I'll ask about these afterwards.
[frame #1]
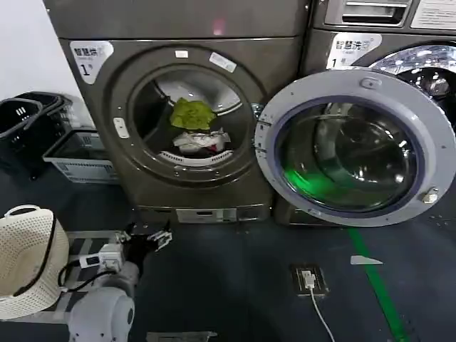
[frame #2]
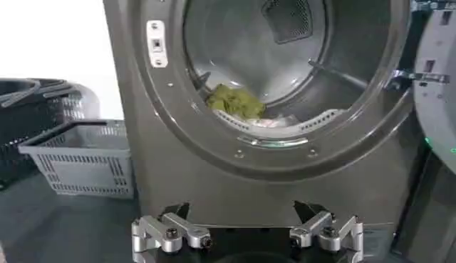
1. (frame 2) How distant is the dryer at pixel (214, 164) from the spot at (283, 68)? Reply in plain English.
Straight-line distance, the spot at (283, 68) to the dryer at pixel (214, 164): 3.1 inches.
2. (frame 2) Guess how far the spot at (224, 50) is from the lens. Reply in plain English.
The range from the camera to the spot at (224, 50) is 4.4 inches.
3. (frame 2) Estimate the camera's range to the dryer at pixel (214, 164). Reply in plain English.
The depth of the dryer at pixel (214, 164) is 2.1 inches.
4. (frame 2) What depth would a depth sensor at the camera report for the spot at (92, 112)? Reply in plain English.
Along the camera's viewing axis, the spot at (92, 112) is 5.2 inches out.
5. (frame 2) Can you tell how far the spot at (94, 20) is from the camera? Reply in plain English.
Relative to the camera, the spot at (94, 20) sits at a depth of 4.4 inches.
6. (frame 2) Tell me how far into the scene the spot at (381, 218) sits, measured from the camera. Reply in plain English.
In camera coordinates, the spot at (381, 218) has a depth of 2.4 inches.
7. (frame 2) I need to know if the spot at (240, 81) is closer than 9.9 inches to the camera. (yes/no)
yes
